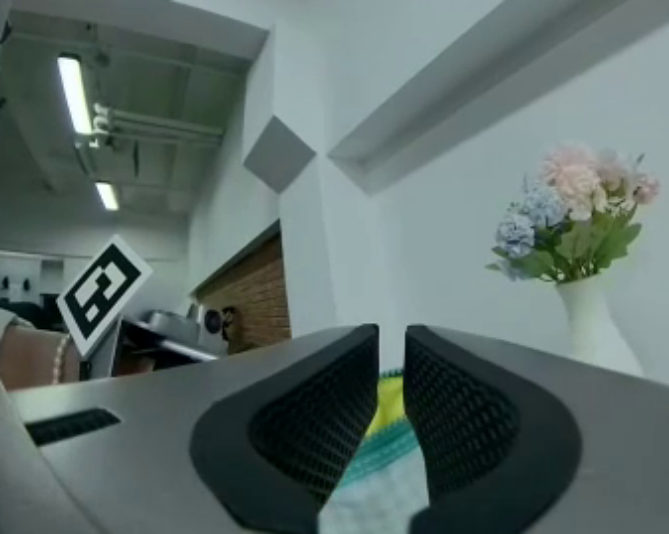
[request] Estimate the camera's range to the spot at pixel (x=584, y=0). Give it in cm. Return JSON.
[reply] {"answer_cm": 31.1}
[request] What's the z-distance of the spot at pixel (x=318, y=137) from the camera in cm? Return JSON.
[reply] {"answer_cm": 94.1}
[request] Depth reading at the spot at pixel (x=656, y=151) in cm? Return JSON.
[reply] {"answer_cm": 30.1}
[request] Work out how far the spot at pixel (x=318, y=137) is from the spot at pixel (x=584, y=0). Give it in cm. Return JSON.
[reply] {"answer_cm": 85.0}
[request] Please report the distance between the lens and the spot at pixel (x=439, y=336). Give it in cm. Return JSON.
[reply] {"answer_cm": 10.2}
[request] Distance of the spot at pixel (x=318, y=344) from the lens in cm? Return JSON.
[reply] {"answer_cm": 10.6}
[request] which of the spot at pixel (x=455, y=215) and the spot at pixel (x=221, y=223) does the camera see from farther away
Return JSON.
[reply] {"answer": "spot at pixel (x=221, y=223)"}
